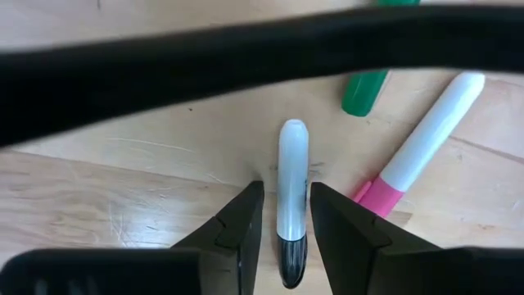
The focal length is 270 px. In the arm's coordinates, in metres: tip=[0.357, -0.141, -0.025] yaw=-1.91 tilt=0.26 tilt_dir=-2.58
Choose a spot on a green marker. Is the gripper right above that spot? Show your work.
Green marker: at (365, 90)
Going straight down, the gripper lands at: (287, 194)
Offset right in the picture ≈ 0.029 m
Offset up in the picture ≈ 0.042 m
Picture right, in the arm's axes = (cos(yaw), sin(yaw)) = (cos(-1.91), sin(-1.91)) = (-0.333, -0.943)
Picture up, in the arm's axes = (-sin(yaw), cos(yaw)) = (0.943, -0.333)
Move = offset right × picture right + offset up × picture up = 0.029 × (-0.333, -0.943) + 0.042 × (0.943, -0.333) = (0.030, -0.041) m
Goal = tip + move = (0.357, -0.141) + (0.030, -0.041) = (0.387, -0.182) m
Length of the move = √(0.030² + (-0.041)²) = 0.051 m
Lined up (within 0.02 m)? 0.051 ≥ 0.02, so no
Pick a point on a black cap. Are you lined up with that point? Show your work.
Black cap: at (292, 260)
Going straight down, the gripper lands at: (287, 194)
Offset right in the picture ≈ 0.003 m
Offset up in the picture ≈ -0.038 m
Picture right, in the arm's axes = (cos(yaw), sin(yaw)) = (cos(-1.91), sin(-1.91)) = (-0.333, -0.943)
Picture up, in the arm's axes = (-sin(yaw), cos(yaw)) = (0.943, -0.333)
Move = offset right × picture right + offset up × picture up = 0.003 × (-0.333, -0.943) + (-0.038) × (0.943, -0.333) = (-0.037, 0.010) m
Goal = tip + move = (0.357, -0.141) + (-0.037, 0.010) = (0.320, -0.131) m
Length of the move = √((-0.037)² + 0.010²) = 0.038 m
Lined up (within 0.02 m)? 0.038 ≥ 0.02, so no
